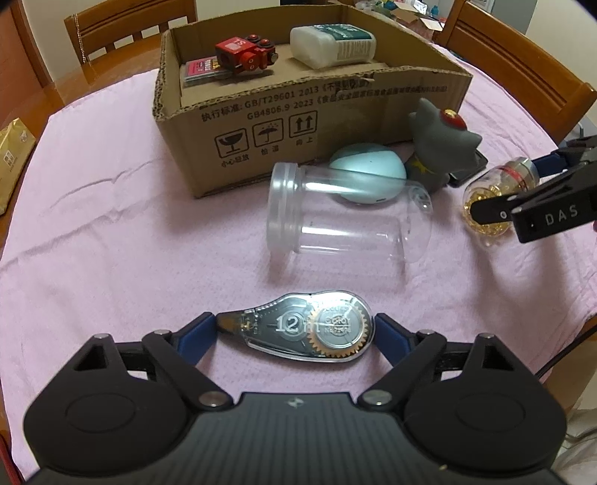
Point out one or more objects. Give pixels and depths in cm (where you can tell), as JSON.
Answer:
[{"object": "clear empty jar", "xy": [343, 216]}, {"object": "gold packet", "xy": [13, 149]}, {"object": "clear correction tape dispenser", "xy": [302, 328]}, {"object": "pink pack", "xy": [201, 69], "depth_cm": 24.7}]

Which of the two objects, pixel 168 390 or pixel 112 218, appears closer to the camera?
pixel 168 390

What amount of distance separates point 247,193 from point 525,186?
0.720ft

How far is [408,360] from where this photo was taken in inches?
3.02

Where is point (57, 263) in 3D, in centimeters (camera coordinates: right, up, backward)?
(-19.4, -1.0, -16.5)

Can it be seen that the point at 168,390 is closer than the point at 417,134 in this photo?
Yes

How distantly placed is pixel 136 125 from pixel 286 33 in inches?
9.30

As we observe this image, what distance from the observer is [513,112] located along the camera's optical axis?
0.930 ft

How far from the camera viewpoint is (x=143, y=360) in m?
0.084

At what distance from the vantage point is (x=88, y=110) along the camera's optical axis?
0.263m

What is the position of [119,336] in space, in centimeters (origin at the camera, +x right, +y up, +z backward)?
(-11.2, -5.4, -14.6)

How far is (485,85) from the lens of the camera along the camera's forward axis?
0.314 metres

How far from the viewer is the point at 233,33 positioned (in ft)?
0.894

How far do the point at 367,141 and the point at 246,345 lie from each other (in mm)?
174

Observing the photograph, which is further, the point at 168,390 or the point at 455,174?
the point at 455,174

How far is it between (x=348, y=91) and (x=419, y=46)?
0.152 m

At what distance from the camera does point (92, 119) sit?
25.2cm

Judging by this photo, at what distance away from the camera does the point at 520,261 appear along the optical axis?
17.6 cm
